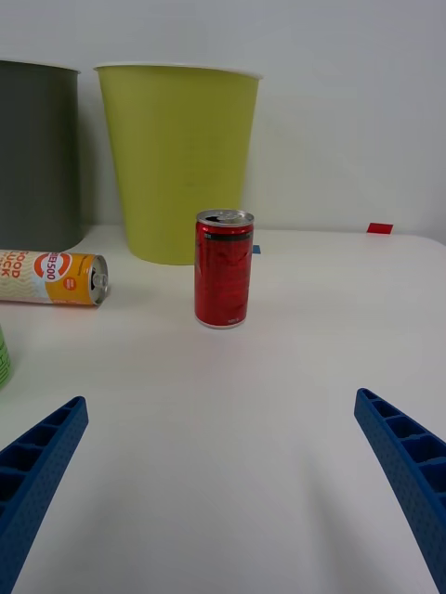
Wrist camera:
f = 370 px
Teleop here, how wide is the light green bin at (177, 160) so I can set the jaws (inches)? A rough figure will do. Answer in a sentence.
It's about 7 inches across.

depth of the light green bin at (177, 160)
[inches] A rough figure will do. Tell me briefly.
Estimated at 17 inches.

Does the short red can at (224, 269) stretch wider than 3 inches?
No

